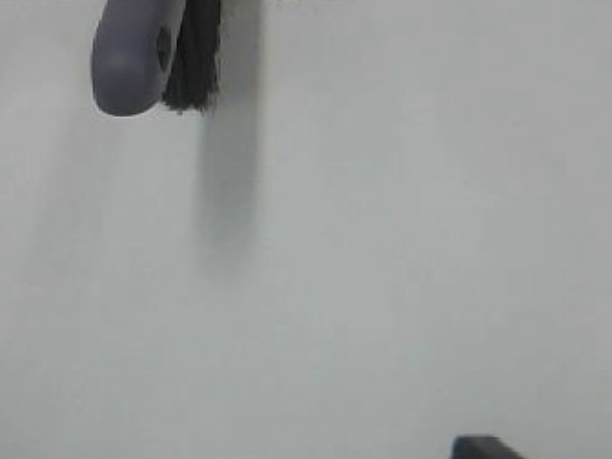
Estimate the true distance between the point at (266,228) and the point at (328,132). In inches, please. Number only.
3.0
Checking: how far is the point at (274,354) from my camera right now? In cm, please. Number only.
39.6
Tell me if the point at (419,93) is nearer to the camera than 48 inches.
Yes.
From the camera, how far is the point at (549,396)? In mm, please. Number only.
392
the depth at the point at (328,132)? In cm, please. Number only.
49.2
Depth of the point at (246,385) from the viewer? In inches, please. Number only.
15.2
